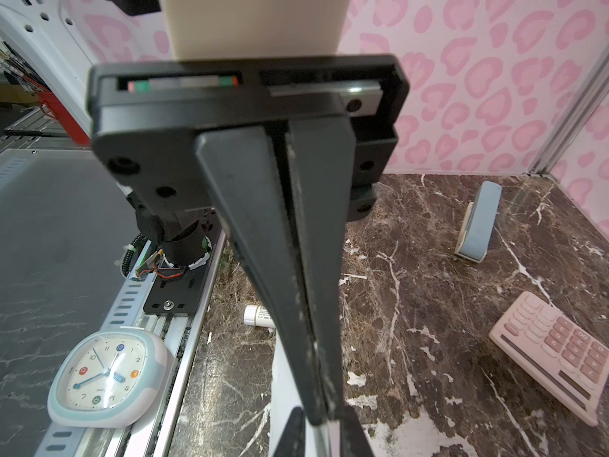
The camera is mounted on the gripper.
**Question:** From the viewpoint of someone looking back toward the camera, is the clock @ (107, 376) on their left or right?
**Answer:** right

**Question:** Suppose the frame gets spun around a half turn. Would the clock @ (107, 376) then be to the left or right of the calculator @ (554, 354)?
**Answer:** right

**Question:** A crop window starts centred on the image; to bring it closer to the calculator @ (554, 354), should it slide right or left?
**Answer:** right

